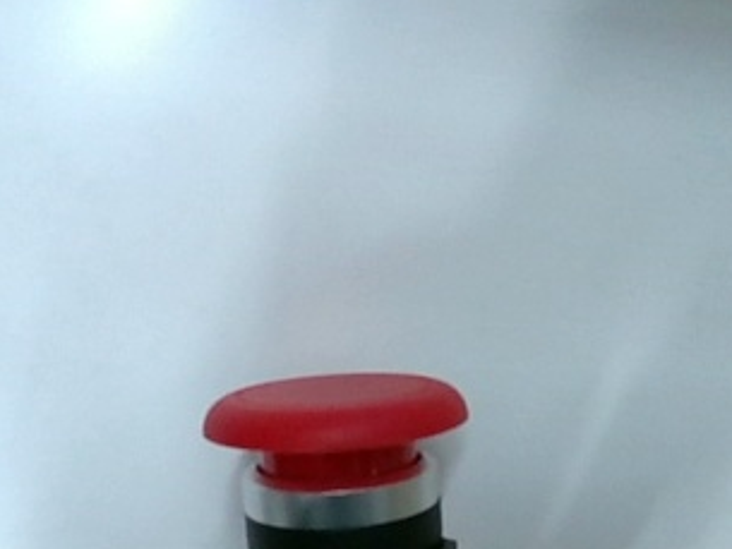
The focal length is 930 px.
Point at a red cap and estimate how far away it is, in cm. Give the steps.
Position in the image: (337, 425)
Opposite edges: (207, 438), (454, 428)
Span in the image = sqrt((454 - 207)^2 + (438 - 428)^2) = 247 px
Actual span: about 3.8 cm
Depth = focal length * actual span / span in the image = 930 * 3.8 / 247 = 14.3 cm
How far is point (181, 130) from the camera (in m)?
0.182
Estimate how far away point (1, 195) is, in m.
0.183
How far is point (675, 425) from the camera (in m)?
0.197
